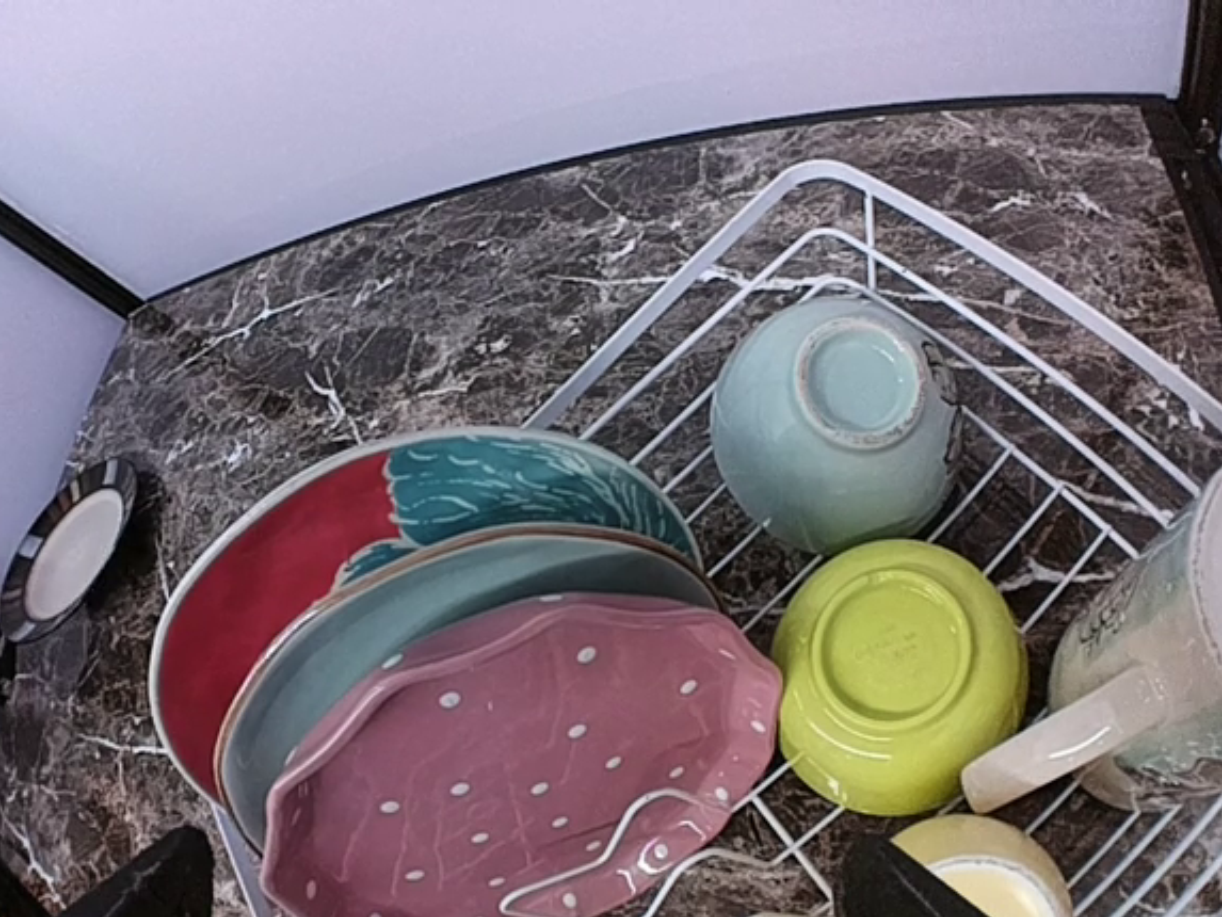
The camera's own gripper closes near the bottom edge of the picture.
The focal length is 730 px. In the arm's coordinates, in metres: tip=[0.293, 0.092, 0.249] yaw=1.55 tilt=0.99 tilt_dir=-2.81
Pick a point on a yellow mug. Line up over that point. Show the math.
Yellow mug: at (982, 858)
Where the gripper would land: (779, 846)
Error right in the image ~ 0.071 m
Error up in the image ~ -0.010 m
Image right, in the arm's axes = (cos(yaw), sin(yaw)) = (cos(1.55), sin(1.55)) = (0.021, 1.000)
Image up, in the arm's axes = (-sin(yaw), cos(yaw)) = (-1.000, 0.021)
Move = error right * image right + error up * image up = 0.071 * (0.021, 1.000) + (-0.010) * (-1.000, 0.021) = (0.011, 0.071) m
Target = tip + move = (0.293, 0.092) + (0.011, 0.071) = (0.304, 0.163) m
Distance to move = sqrt(0.011**2 + 0.071**2) = 0.072 m
Lined up before moving (within 0.02 m)? 0.072 >= 0.02, so no
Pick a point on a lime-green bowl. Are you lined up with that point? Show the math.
Lime-green bowl: at (896, 649)
Where the gripper would land: (779, 846)
Error right in the image ~ 0.057 m
Error up in the image ~ 0.064 m
Image right, in the arm's axes = (cos(yaw), sin(yaw)) = (cos(1.55), sin(1.55)) = (0.021, 1.000)
Image up, in the arm's axes = (-sin(yaw), cos(yaw)) = (-1.000, 0.021)
Move = error right * image right + error up * image up = 0.057 * (0.021, 1.000) + 0.064 * (-1.000, 0.021) = (-0.063, 0.058) m
Target = tip + move = (0.293, 0.092) + (-0.063, 0.058) = (0.230, 0.150) m
Distance to move = sqrt((-0.063)**2 + 0.058**2) = 0.086 m
Lined up (within 0.02 m)? 0.086 >= 0.02, so no
